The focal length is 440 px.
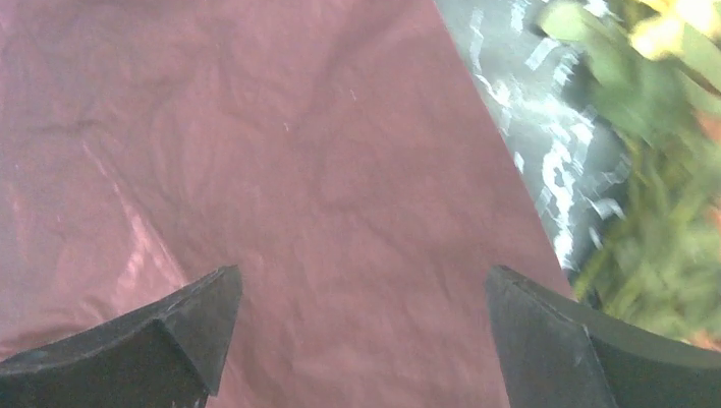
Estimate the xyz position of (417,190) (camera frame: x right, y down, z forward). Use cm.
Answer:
(3.7, -0.9, 29.1)

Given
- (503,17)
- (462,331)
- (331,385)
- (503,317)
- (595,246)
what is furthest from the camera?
(331,385)

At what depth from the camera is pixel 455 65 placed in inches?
10.48

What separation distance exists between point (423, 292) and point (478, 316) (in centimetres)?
4.2

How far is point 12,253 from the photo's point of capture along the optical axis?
1.240ft

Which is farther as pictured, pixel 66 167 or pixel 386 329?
pixel 66 167

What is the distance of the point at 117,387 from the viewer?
0.076 metres

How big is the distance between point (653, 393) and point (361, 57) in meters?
0.250

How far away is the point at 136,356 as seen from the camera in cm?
8.2

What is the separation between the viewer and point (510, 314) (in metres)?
0.120

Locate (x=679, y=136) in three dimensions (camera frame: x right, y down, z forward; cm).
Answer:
(16.0, -3.4, 21.7)

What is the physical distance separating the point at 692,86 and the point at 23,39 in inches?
16.47

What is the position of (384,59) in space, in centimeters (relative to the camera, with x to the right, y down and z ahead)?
(1.5, -8.9, 27.4)

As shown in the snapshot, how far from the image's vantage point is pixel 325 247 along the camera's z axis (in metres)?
0.314

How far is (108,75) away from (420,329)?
0.940 ft

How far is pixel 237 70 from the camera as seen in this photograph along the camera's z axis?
0.296 m

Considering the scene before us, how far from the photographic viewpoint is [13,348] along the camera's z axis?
1.335 feet

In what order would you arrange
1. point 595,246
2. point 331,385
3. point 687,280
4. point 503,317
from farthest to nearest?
point 331,385 > point 595,246 > point 687,280 > point 503,317

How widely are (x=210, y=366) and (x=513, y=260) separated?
8.70 inches

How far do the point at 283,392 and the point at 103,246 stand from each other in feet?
0.614

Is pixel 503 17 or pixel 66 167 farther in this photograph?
pixel 66 167

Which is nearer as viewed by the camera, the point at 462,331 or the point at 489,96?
the point at 489,96

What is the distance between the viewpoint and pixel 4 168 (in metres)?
0.357
